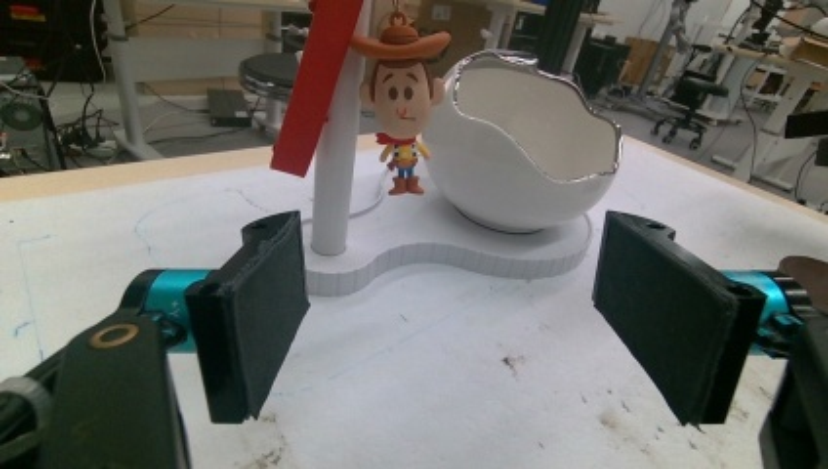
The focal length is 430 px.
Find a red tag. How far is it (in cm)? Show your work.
Position in the image: (305, 131)
Endpoints: (295, 78), (333, 89)
Apparent size = √((333 - 295)² + (89 - 78)²) = 40 px
Physical size ≈ 1.6 cm
Depth = focal length × physical size / apparent size = 430 × 1.6 / 40 = 17.2 cm
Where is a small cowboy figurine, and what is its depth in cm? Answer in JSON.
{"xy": [401, 92], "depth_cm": 17.7}
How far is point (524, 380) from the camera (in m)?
0.208
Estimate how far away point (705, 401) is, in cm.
7.3
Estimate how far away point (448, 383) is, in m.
0.198
